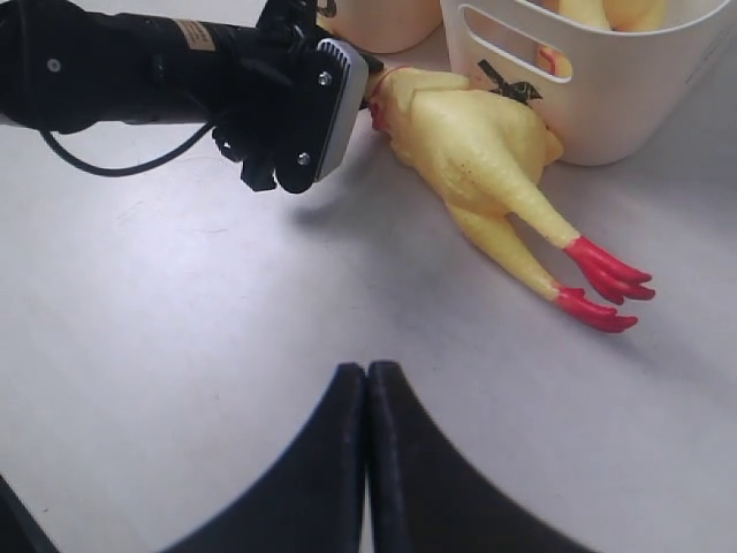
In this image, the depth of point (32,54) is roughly 8.8 inches.
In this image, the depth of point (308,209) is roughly 17.5 inches.
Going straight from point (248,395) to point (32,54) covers 9.9 inches.
